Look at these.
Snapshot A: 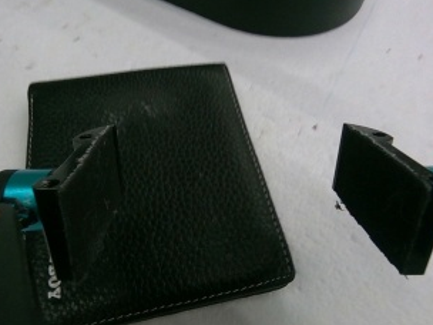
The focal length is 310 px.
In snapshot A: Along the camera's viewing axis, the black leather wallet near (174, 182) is 13.1 cm out.
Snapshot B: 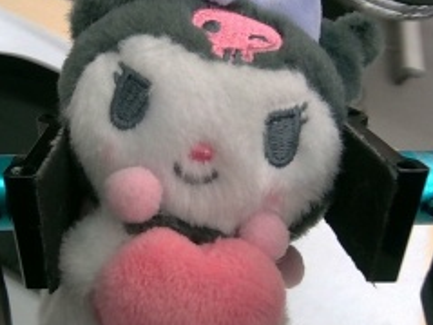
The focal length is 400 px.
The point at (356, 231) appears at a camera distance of 9.5 cm.
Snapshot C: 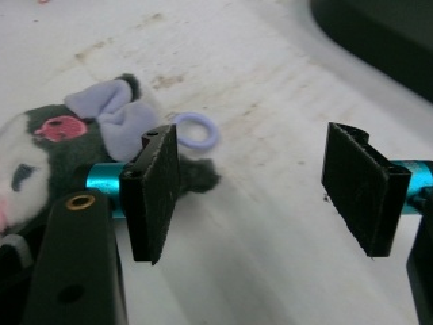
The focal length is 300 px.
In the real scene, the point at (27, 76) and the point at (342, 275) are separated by 23.9 cm, point to point.
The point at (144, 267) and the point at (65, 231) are 8.3 cm apart.
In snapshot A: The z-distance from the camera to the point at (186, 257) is 11.5 cm.
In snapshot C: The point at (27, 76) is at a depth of 21.6 cm.
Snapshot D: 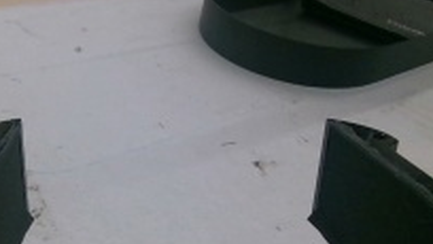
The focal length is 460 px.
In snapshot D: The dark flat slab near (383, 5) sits 46.7 cm from the camera.
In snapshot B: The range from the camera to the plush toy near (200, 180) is 8.1 cm.
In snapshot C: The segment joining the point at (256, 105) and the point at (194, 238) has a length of 9.0 cm.
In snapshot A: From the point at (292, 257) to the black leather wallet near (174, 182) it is 5.8 cm.
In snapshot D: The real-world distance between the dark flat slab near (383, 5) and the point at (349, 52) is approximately 16.7 cm.
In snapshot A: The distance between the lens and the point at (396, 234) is 8.4 cm.
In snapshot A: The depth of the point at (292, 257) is 13.0 cm.
